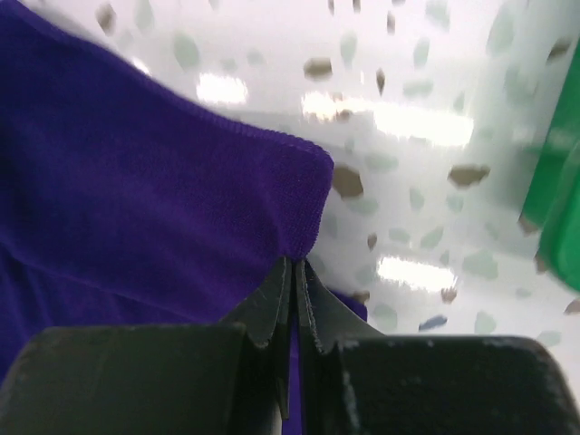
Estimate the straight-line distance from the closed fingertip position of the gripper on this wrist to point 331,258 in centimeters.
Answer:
5.6

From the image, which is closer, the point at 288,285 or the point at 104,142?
the point at 288,285

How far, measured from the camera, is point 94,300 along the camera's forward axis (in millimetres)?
217

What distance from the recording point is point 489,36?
0.165m

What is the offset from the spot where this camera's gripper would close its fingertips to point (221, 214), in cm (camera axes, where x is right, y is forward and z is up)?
(-3.8, 3.6, 2.2)

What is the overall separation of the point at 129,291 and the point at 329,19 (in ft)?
0.599

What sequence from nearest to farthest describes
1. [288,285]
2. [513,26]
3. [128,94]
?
1. [288,285]
2. [513,26]
3. [128,94]

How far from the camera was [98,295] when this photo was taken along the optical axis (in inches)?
8.49

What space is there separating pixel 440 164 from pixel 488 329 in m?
0.098

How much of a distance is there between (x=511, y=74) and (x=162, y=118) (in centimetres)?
17.6

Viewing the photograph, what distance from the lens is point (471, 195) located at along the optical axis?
183mm

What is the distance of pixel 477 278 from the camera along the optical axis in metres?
0.193

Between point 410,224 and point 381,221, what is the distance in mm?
15

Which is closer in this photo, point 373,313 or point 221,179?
point 221,179

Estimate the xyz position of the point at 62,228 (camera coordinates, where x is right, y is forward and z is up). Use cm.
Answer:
(-13.7, 20.6, -0.3)

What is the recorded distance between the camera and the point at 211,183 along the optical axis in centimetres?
18.6

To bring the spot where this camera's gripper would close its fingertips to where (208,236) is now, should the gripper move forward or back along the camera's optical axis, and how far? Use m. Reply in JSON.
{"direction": "forward", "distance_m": 0.040}

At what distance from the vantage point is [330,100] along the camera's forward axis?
181mm

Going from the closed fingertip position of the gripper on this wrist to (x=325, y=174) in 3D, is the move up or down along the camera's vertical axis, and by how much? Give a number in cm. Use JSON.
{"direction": "up", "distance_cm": 4.1}

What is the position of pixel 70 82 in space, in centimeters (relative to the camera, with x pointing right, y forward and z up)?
(-12.4, 19.2, 7.6)

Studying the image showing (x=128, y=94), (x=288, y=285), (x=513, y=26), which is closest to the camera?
(x=288, y=285)

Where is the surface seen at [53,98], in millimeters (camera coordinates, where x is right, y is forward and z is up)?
(-134, 194, 69)

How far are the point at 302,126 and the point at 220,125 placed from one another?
4.2cm

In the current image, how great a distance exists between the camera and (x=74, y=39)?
0.186 meters

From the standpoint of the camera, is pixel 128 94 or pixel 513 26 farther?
pixel 128 94

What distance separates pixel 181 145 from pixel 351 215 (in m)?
0.098

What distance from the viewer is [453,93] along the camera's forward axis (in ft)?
0.566
